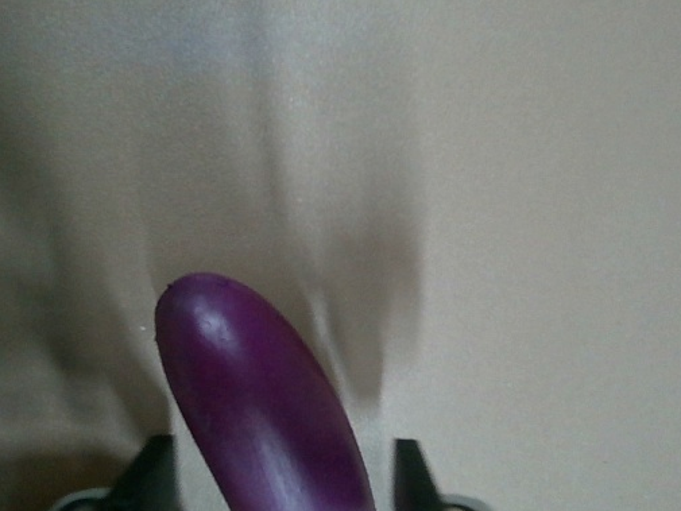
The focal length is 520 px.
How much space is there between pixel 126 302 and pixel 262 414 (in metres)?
0.050

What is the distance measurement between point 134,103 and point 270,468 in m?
0.097

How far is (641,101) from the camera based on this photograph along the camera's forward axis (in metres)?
0.156

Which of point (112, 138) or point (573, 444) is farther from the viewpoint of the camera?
point (573, 444)

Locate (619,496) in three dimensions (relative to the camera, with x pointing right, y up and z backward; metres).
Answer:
(0.108, -0.093, -0.200)

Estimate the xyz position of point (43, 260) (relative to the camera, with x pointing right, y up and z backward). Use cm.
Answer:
(-7.8, -0.1, -13.3)

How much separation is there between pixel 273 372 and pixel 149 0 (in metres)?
0.093

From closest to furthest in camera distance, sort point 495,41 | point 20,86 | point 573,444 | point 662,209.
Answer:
point 20,86 < point 495,41 < point 662,209 < point 573,444

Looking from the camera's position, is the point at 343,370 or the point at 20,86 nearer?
the point at 20,86

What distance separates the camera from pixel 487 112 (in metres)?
0.148

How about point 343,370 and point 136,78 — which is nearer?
point 136,78

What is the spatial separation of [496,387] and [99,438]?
0.416 ft

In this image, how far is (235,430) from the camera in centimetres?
12.6

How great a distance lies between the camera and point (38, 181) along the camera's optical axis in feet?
0.419

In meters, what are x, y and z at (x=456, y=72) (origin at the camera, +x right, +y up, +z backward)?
(0.031, 0.049, -0.143)

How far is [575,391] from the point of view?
0.181 meters

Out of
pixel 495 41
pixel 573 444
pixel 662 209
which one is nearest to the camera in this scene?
pixel 495 41

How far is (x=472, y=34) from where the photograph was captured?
0.141 meters

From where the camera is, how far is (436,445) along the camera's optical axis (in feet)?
0.576

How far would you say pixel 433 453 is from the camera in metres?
0.176

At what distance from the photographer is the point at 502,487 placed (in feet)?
0.614

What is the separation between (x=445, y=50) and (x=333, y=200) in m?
0.049
